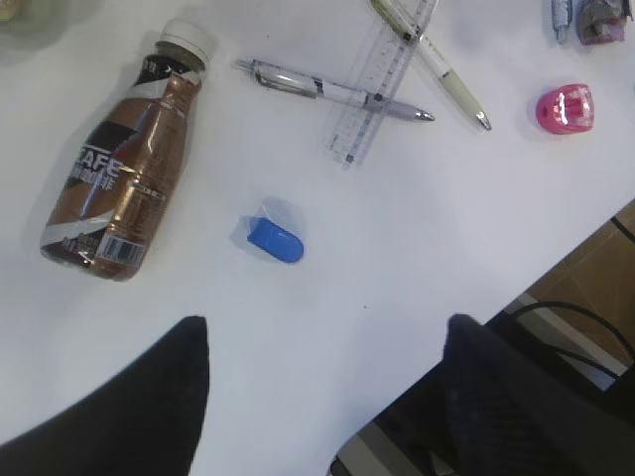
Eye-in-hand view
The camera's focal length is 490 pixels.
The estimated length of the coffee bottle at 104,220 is 16.0 centimetres.
